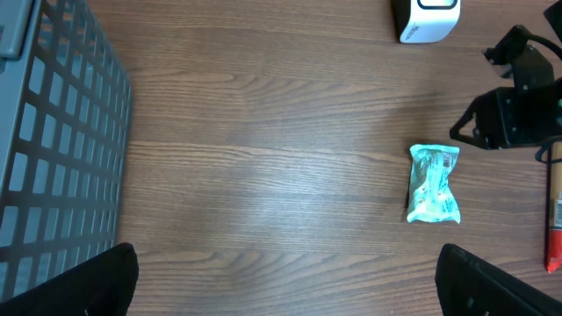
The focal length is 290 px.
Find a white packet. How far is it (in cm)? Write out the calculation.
Pixel: (432, 206)
Edge pixels: (434, 222), (435, 144)
Size in pixels = sqrt((435 - 434)^2 + (222 - 144)^2) = 78 px
Actual size: about 12.4 cm
Depth = focal length * actual size / size in pixels = 290 * 12.4 / 78 = 46.1 cm
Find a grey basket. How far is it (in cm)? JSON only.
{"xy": [65, 87], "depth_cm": 24.5}
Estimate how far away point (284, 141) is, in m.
0.460
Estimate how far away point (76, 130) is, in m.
0.267
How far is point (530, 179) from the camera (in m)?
0.495
